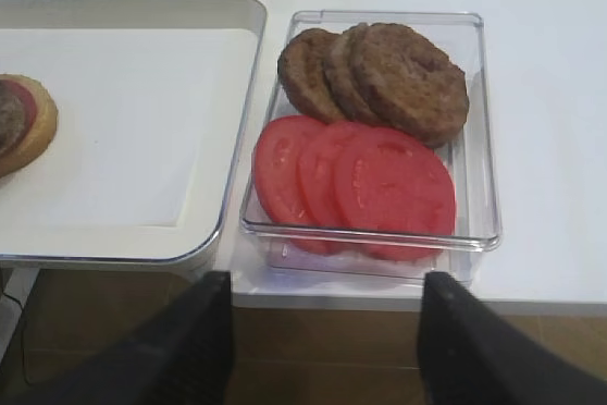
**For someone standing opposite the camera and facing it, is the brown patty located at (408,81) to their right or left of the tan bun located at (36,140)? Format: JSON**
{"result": "left"}

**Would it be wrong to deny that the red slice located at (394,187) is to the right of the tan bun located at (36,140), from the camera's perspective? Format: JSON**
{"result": "yes"}

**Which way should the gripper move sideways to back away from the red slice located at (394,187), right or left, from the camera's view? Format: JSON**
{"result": "left"}

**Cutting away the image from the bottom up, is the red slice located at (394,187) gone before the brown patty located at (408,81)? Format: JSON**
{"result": "yes"}

